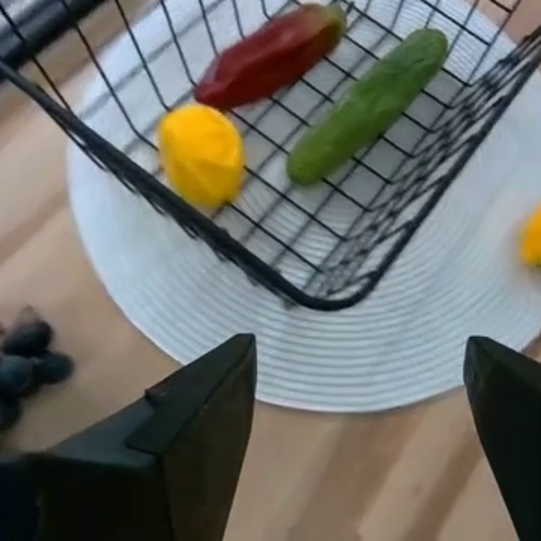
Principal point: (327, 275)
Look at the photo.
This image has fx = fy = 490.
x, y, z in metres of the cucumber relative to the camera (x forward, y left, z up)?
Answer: (0.327, -0.027, 0.113)
